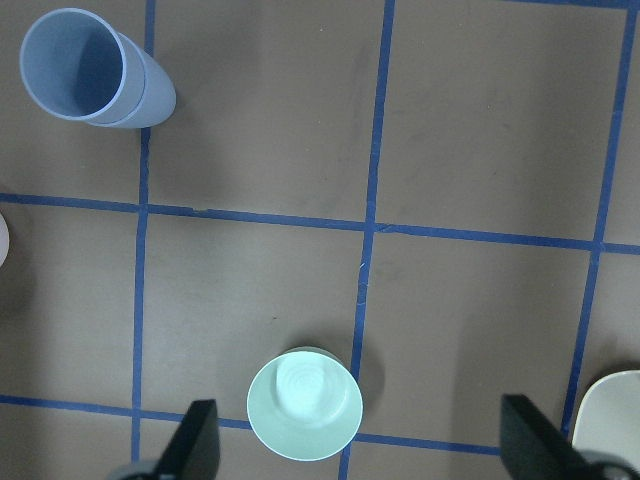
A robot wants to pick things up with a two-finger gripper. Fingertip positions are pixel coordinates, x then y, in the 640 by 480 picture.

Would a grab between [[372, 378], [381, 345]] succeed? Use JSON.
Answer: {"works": false, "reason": "misses"}

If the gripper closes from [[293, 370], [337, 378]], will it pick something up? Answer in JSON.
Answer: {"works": false, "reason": "misses"}

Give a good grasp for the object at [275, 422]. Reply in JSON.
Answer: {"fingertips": [[273, 455], [303, 416]]}

